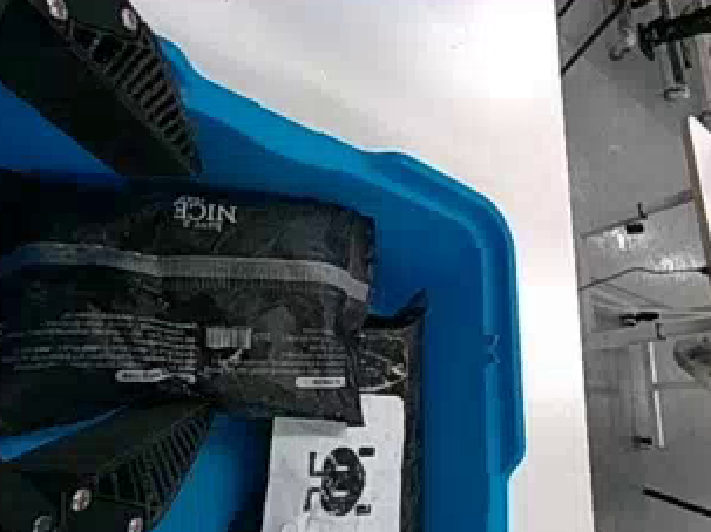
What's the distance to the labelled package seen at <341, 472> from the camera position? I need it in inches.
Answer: 8.1in.
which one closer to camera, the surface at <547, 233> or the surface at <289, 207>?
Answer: The surface at <289, 207>.
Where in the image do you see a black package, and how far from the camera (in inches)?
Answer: <184, 308>, 7.0in
